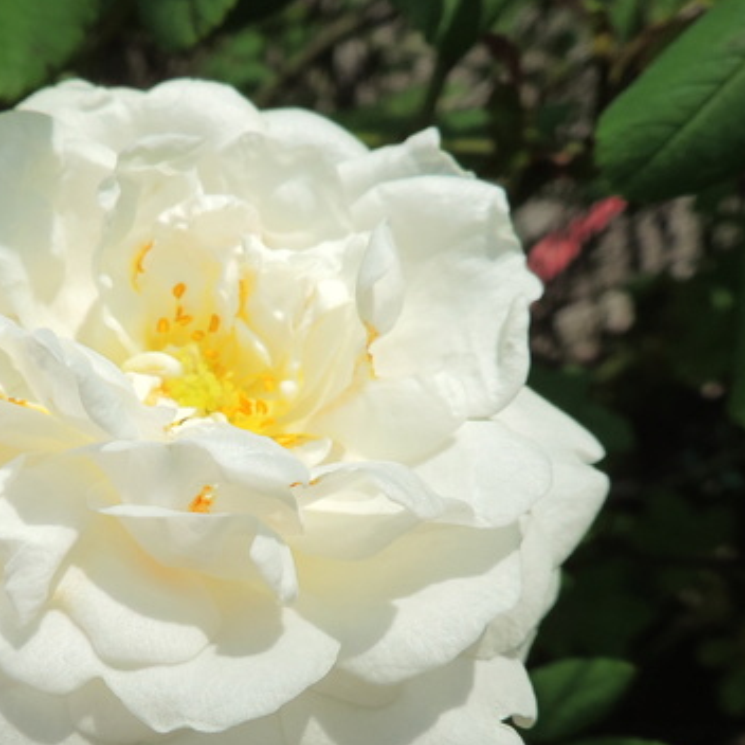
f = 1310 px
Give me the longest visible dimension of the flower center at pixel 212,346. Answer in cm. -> 2.6
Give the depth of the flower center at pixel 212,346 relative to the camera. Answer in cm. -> 14.2
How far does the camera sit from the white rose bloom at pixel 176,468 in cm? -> 11.2
